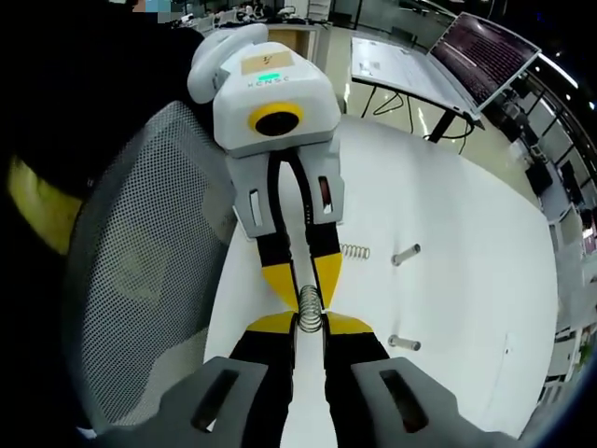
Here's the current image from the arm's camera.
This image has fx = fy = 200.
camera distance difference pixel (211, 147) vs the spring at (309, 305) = 96 mm
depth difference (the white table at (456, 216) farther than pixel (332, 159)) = 169 mm
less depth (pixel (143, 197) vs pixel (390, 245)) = Pixel (143, 197)
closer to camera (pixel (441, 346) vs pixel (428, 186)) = Pixel (441, 346)
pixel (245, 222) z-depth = 138 mm
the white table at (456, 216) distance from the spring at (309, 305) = 351 mm
